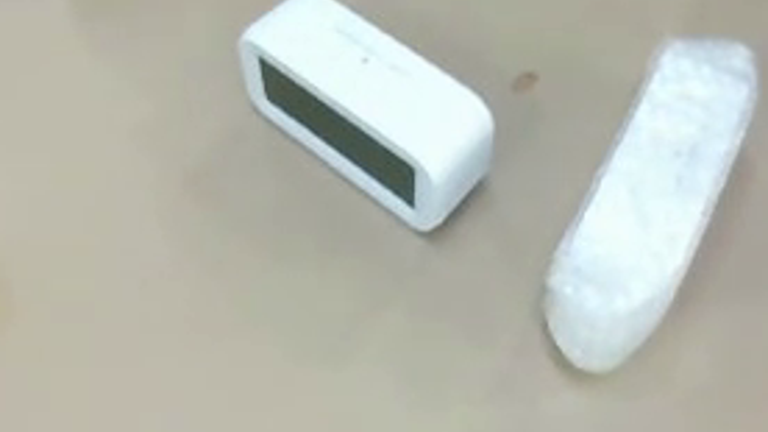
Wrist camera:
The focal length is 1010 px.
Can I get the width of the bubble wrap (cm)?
Around 5.3cm across.
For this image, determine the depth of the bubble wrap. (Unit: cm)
43.1cm or so.
